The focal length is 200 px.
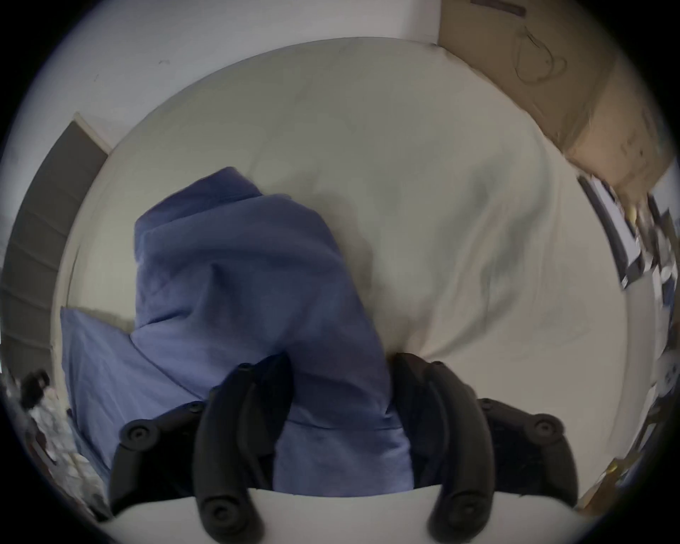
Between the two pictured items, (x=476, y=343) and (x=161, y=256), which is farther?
(x=161, y=256)

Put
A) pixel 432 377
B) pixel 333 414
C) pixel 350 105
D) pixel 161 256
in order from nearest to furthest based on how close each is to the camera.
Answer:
pixel 432 377
pixel 333 414
pixel 161 256
pixel 350 105

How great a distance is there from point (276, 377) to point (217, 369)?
0.055 m

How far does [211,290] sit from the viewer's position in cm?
11.2

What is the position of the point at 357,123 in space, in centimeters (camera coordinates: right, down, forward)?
(1.4, -12.1, 13.4)

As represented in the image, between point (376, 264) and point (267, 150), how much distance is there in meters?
0.123

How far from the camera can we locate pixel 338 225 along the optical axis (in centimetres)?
10.7

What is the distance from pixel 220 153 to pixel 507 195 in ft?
0.779

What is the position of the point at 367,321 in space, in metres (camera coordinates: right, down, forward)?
(0.014, 0.024, 0.097)

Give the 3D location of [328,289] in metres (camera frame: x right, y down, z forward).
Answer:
(-0.006, 0.009, 0.106)

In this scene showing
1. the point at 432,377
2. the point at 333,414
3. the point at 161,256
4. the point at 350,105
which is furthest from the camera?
the point at 350,105

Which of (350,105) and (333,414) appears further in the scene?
(350,105)

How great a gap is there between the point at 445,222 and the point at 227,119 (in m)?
0.247

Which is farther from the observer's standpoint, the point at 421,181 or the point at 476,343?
the point at 421,181

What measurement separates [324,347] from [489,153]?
0.633 feet

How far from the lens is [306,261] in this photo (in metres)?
0.109

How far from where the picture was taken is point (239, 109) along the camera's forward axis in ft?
0.553

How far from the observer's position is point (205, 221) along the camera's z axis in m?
0.121

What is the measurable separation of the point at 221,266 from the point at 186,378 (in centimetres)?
9.0

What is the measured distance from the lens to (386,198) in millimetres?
110

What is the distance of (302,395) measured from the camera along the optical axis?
0.097 m

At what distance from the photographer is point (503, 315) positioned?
0.086m

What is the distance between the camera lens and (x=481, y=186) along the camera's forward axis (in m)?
0.109
